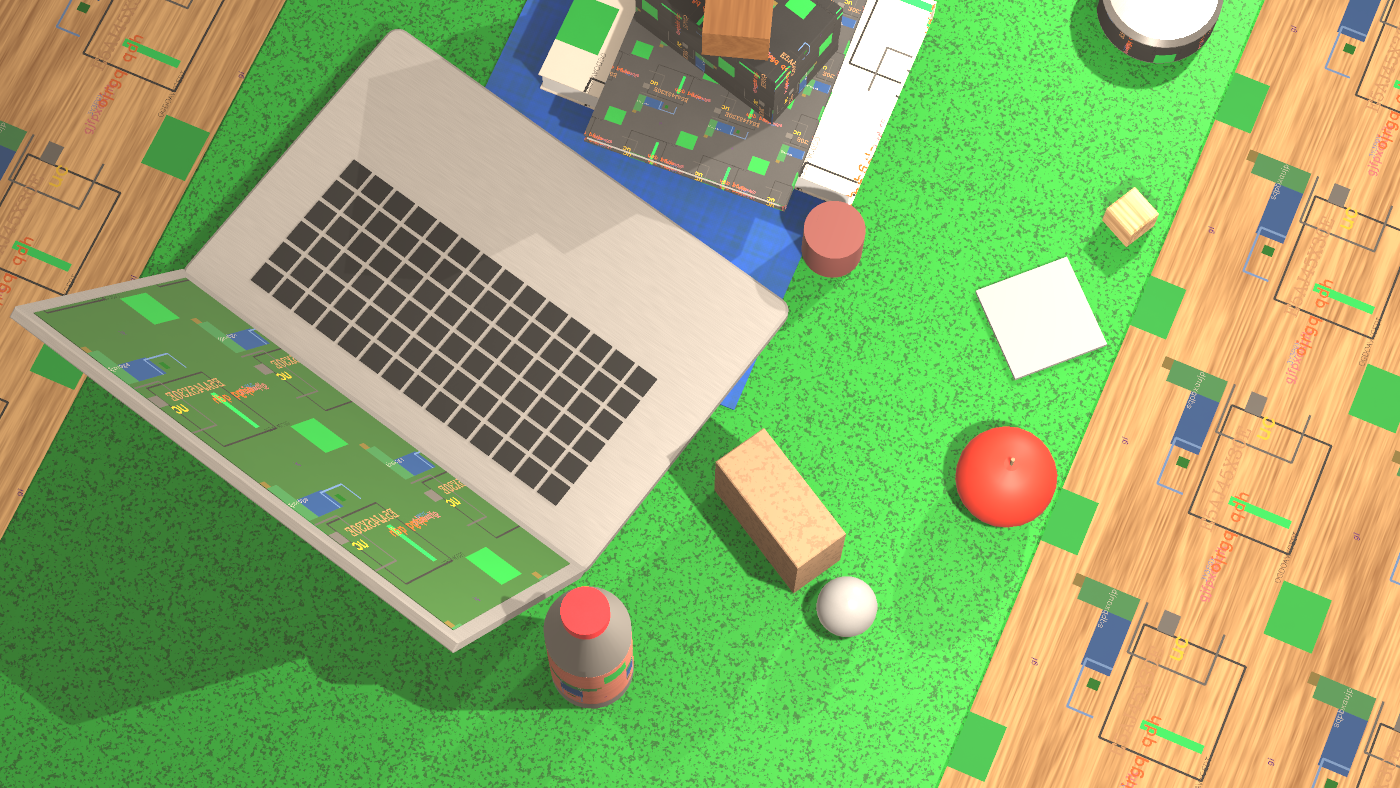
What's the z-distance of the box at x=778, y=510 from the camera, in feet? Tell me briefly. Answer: That's 6.1 ft.
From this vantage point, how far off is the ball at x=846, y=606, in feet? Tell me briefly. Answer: The depth is 6.2 ft.
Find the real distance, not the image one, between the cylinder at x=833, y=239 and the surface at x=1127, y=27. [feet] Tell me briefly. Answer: Somewhere around 0.9 ft.
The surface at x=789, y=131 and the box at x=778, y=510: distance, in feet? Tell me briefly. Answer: Straight line: 0.9 ft.
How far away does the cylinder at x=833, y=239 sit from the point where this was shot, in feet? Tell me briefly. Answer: I'd estimate 6.4 ft.
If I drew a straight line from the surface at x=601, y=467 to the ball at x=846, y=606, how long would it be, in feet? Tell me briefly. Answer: roughly 0.6 ft
